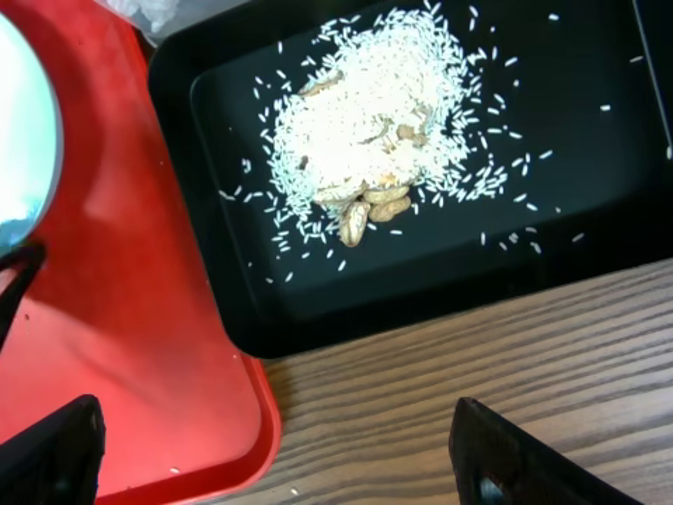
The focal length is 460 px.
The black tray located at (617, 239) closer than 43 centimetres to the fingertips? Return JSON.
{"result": true}

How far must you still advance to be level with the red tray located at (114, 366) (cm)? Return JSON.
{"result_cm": 18.0}

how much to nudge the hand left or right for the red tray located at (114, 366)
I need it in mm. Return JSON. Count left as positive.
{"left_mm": 113}

